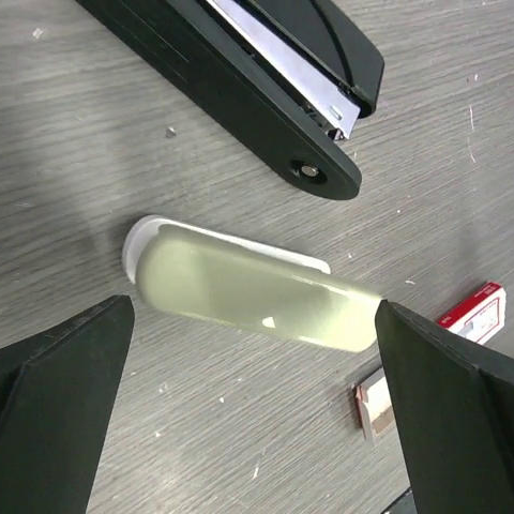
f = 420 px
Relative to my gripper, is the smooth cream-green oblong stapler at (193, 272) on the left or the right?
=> Left!
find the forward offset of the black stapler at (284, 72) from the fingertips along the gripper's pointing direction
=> Still 0.077 metres.
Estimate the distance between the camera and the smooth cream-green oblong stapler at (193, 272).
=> It's about 0.143 metres away.
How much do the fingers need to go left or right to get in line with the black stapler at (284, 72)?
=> Around 0.012 metres to the right.
